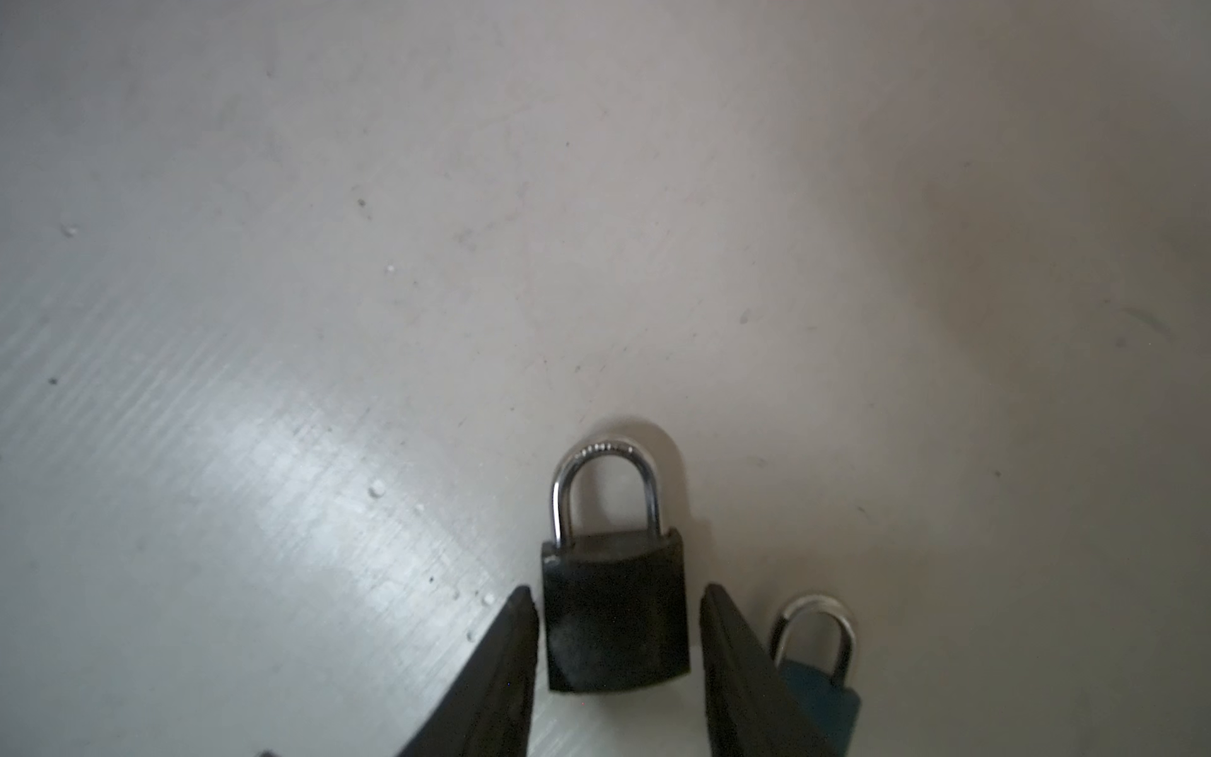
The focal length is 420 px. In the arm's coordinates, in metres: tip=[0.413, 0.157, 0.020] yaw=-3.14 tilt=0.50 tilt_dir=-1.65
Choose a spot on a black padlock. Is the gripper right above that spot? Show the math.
Black padlock: at (612, 623)
Where the gripper would land: (615, 610)
Offset right in the picture: about 0.000 m
Offset up in the picture: about -0.001 m
Picture right, in the arm's axes = (cos(yaw), sin(yaw)) = (cos(-3.14), sin(-3.14)) = (-1.000, -0.002)
Picture up, in the arm's axes = (-sin(yaw), cos(yaw)) = (0.002, -1.000)
Move = offset right * picture right + offset up * picture up = 0.000 * (-1.000, -0.002) + (-0.001) * (0.002, -1.000) = (0.000, 0.001) m
New position = tip + move = (0.413, 0.157) + (0.000, 0.001) = (0.413, 0.158) m
Length of the move = sqrt(0.000^2 + 0.001^2) = 0.001 m
Lined up (within 0.02 m)? 0.001 < 0.02, so yes
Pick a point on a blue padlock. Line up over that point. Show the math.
Blue padlock: at (815, 682)
Where the gripper would land: (615, 610)
Offset right in the picture: about 0.046 m
Offset up in the picture: about -0.016 m
Picture right, in the arm's axes = (cos(yaw), sin(yaw)) = (cos(-3.14), sin(-3.14)) = (-1.000, -0.002)
Picture up, in the arm's axes = (-sin(yaw), cos(yaw)) = (0.002, -1.000)
Move = offset right * picture right + offset up * picture up = 0.046 * (-1.000, -0.002) + (-0.016) * (0.002, -1.000) = (-0.046, 0.016) m
New position = tip + move = (0.413, 0.157) + (-0.046, 0.016) = (0.367, 0.173) m
Length of the move = sqrt((-0.046)^2 + 0.016^2) = 0.049 m
Lined up before moving (within 0.02 m)? 0.049 >= 0.02, so no
